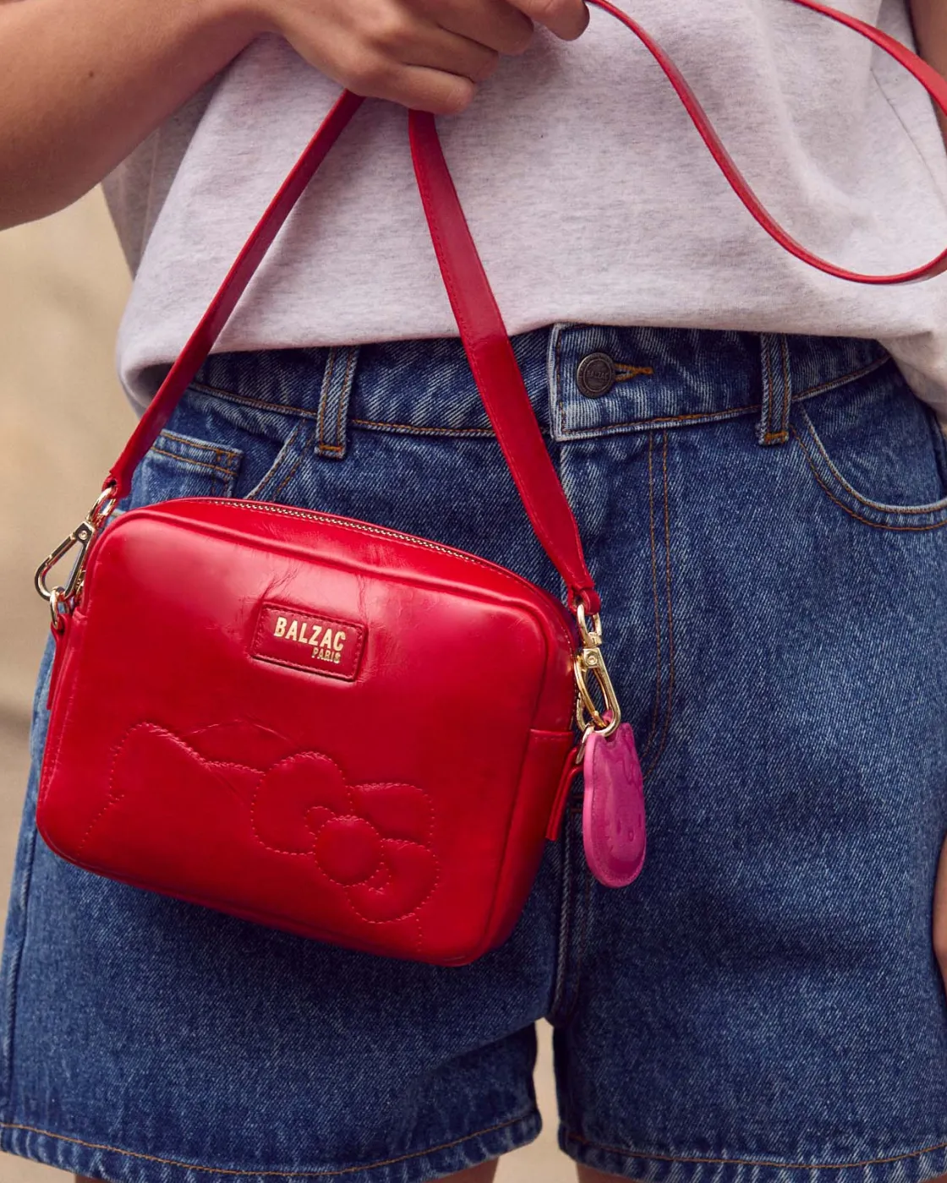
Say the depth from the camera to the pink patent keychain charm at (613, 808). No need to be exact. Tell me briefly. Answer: 66 centimeters, roughly.
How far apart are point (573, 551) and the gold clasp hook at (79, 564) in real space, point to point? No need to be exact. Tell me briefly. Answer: About 22 centimeters apart.
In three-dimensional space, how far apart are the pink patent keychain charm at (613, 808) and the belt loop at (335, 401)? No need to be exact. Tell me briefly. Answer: approx 20 centimeters
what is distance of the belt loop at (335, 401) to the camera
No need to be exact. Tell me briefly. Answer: Around 69 centimeters.
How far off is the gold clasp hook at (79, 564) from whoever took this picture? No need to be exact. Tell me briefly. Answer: Roughly 72 centimeters.
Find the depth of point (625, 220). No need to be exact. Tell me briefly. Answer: Maybe 68 centimeters.
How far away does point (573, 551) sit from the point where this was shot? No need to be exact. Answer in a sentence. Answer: Point (573, 551) sits about 67 centimeters away.
